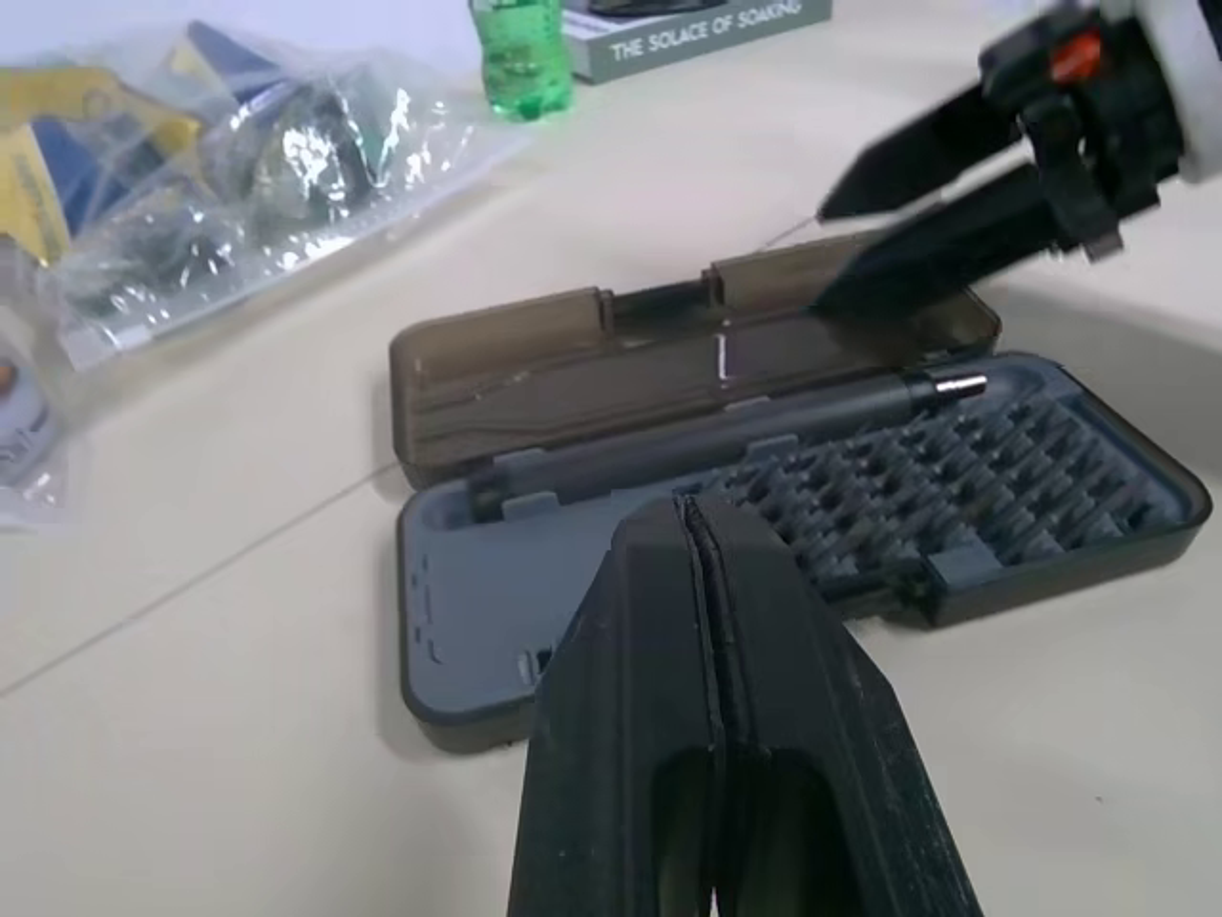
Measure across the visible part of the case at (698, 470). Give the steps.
Physical size ≈ 20.3 cm
Edge pixels: (400, 550), (1066, 372)
Apparent size = √((1066 − 400)² + (550 − 372)²) = 689 px
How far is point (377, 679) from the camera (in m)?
0.193
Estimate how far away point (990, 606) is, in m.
0.184
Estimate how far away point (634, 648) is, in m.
0.064
